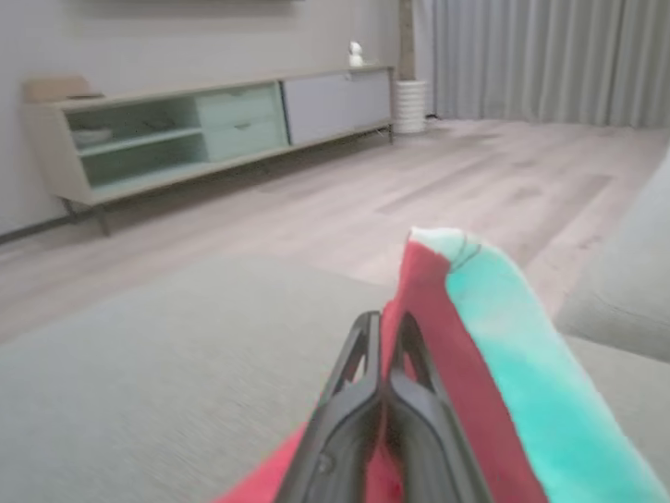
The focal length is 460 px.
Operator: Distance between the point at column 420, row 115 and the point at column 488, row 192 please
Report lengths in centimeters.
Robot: 154.8 centimeters or so.
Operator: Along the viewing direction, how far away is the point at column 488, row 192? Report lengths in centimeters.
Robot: About 195.5 centimeters from the camera.
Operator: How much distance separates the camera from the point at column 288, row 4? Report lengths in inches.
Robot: 106.7 inches or so.
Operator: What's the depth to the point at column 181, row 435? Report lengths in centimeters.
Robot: 29.5 centimeters, roughly.
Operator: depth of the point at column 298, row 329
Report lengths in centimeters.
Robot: The camera is 40.5 centimeters from the point at column 298, row 329.
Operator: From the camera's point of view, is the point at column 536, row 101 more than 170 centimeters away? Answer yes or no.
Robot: yes
